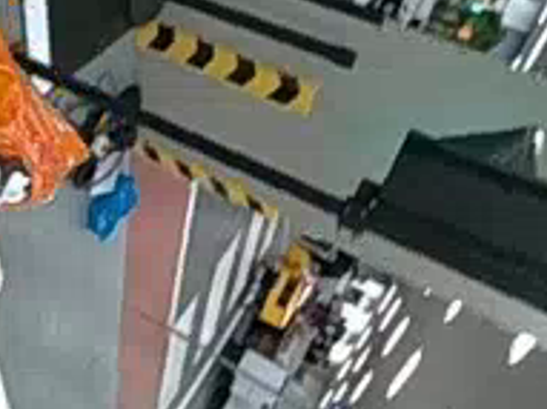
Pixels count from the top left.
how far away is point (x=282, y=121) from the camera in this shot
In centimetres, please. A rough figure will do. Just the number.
253
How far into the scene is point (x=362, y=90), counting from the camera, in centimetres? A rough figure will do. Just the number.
254
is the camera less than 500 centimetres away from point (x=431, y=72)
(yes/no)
Yes
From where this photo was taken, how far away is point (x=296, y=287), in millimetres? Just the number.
9754
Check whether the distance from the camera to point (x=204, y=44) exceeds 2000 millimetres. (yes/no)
Yes
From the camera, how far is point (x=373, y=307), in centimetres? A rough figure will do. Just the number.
1433
